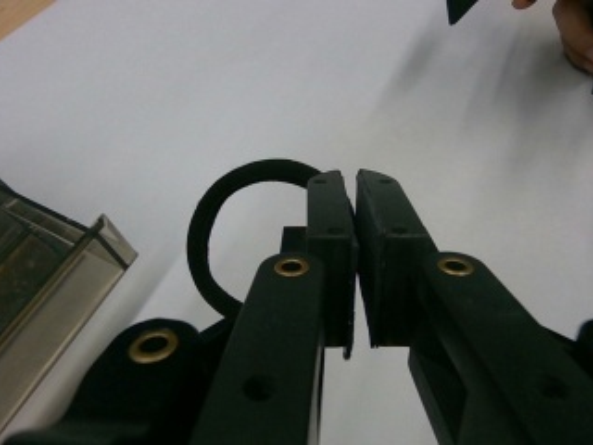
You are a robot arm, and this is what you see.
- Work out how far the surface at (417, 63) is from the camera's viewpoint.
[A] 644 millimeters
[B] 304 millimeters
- [B]
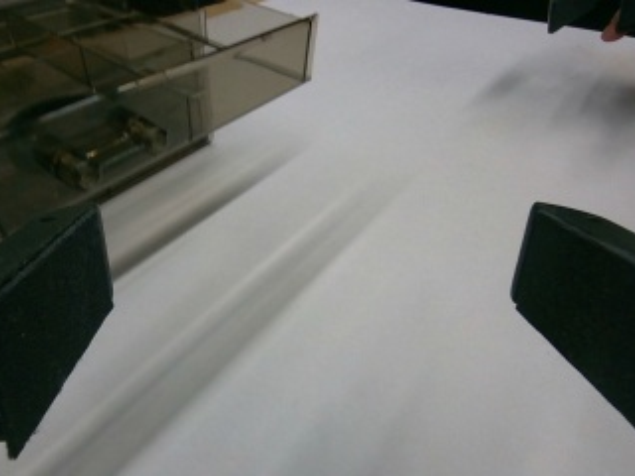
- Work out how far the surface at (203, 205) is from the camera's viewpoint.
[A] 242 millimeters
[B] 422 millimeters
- [A]
